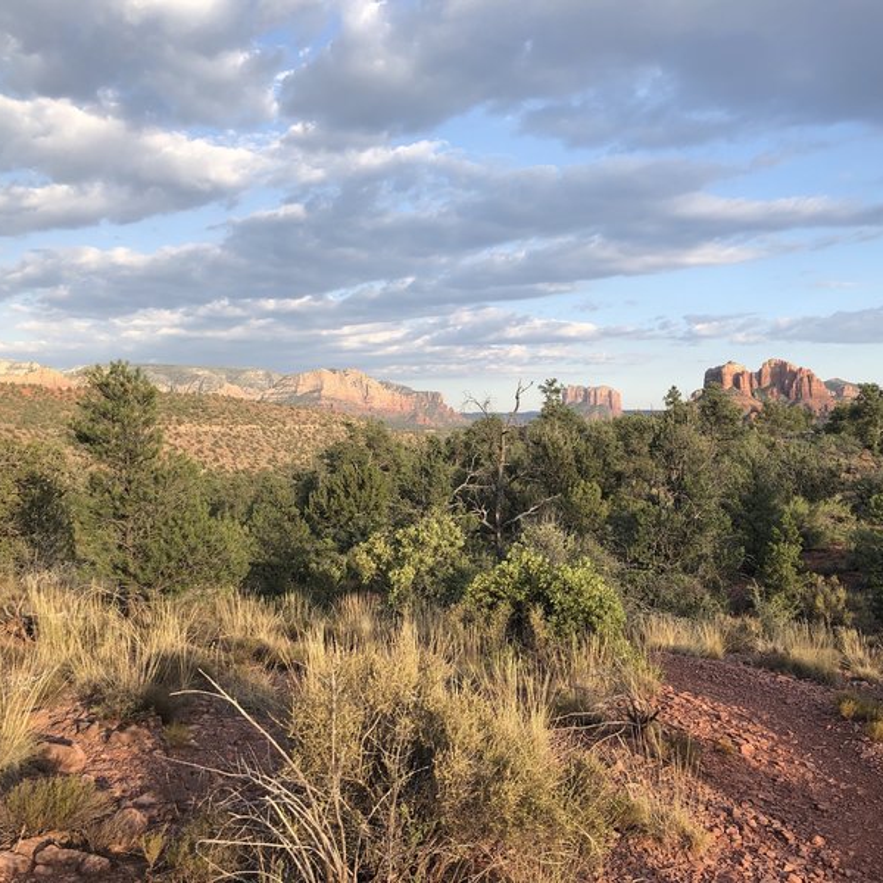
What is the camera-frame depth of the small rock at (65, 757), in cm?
415.2
